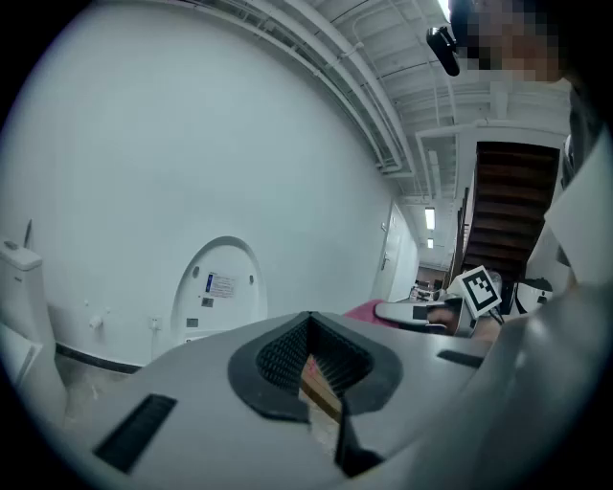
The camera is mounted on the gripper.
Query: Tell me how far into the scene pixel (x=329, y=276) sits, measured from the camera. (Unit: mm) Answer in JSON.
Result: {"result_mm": 1336}
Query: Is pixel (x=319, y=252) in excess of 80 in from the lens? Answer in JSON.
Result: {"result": false}
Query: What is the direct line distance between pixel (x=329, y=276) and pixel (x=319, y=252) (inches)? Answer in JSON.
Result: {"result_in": 11.5}
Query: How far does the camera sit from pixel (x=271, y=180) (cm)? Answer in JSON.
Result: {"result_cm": 85.4}
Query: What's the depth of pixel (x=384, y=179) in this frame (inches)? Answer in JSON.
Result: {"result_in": 78.7}
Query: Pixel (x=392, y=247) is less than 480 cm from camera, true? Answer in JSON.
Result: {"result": true}
